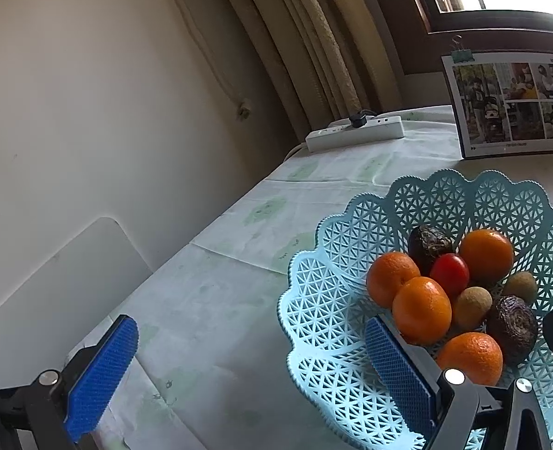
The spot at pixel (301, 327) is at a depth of 15.8 centimeters.
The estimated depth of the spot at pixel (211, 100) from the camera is 72.3 centimeters.
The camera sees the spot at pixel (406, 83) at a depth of 73.1 centimeters.
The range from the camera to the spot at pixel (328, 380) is 13.0 centimeters.
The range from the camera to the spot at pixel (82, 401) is 5.6 centimeters.
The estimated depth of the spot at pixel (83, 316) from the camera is 52.5 centimeters.
